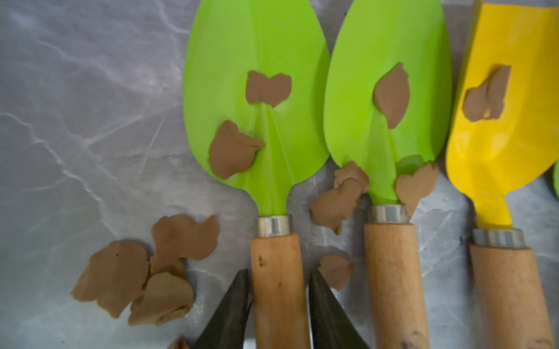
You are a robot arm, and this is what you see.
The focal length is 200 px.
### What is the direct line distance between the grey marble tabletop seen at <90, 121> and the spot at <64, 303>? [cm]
8.0 cm

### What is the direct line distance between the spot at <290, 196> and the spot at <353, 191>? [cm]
3.1 cm

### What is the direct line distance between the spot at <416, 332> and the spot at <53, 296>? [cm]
15.9 cm

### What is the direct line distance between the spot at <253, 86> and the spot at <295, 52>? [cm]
2.5 cm

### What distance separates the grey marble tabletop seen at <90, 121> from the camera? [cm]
9.2 cm

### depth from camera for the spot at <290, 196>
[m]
0.101 m

